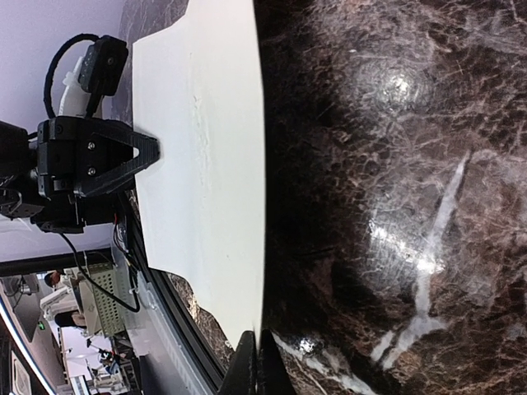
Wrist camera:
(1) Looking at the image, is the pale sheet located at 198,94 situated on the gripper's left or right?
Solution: left
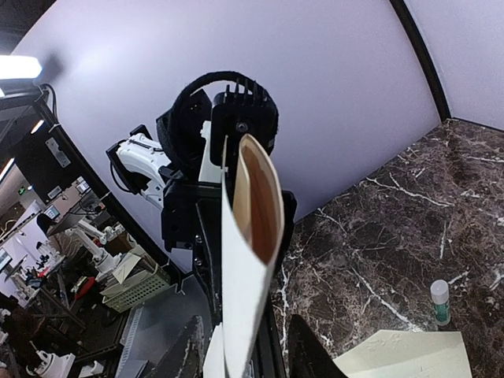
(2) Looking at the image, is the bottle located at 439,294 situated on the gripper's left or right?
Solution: right
